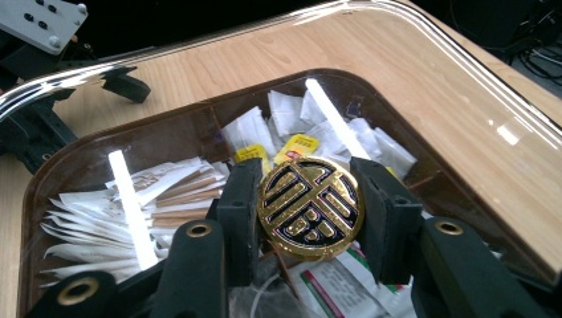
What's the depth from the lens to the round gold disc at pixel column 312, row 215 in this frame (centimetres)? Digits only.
8.7
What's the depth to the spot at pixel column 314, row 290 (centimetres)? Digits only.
17.6
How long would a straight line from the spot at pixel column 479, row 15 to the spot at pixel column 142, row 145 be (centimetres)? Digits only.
151.9
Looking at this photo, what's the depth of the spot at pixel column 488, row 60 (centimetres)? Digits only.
36.4
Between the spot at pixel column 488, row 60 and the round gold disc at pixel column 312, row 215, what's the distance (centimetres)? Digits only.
40.3
